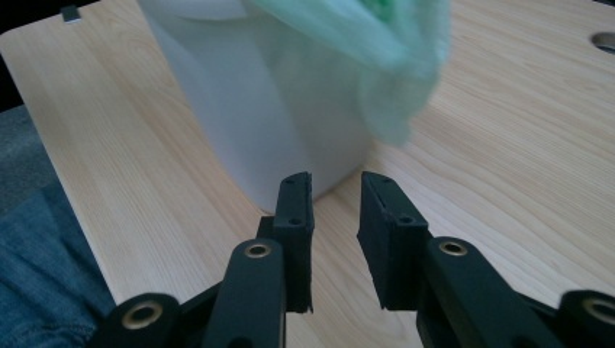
Is the spot at column 103, row 141 at a shallower depth than the spot at column 200, row 228? Answer yes or no.
No
How far from the camera would you say the spot at column 438, row 321 is?
0.068 meters
How far away does the spot at column 543, row 226 sit from the point where this was shot?
0.213 meters
Depth-wise, which is further back, the spot at column 531, row 83 or the spot at column 139, row 199?
The spot at column 531, row 83
What's the distance from my viewpoint to the spot at column 496, row 115?
0.280 meters
